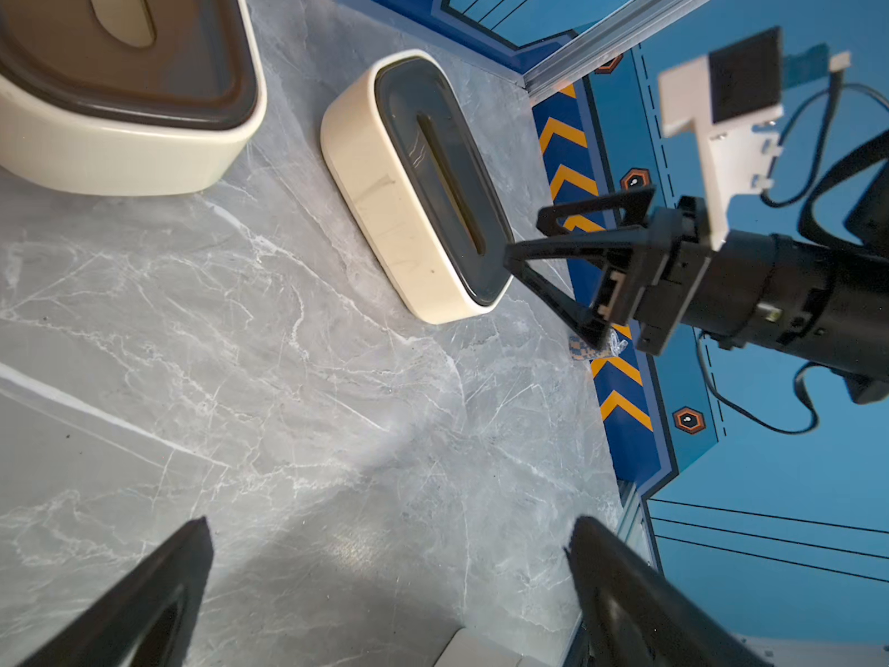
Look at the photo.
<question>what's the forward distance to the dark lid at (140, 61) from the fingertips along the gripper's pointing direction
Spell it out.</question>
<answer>Thirteen centimetres.</answer>
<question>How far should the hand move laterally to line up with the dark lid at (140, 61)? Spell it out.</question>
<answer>Eleven centimetres left.</answer>
